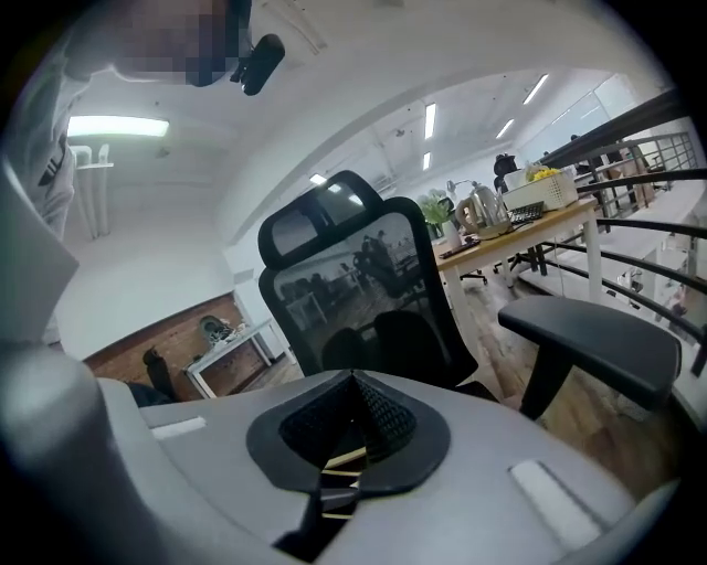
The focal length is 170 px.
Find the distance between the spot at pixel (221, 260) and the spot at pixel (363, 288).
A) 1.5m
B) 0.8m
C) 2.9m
C

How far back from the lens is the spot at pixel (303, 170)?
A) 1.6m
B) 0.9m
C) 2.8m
A

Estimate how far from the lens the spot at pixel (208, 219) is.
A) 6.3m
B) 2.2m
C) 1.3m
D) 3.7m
B

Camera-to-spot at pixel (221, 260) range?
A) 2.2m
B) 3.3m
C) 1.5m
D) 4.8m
A

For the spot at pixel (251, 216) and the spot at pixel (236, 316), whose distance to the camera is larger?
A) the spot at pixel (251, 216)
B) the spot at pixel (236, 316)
B

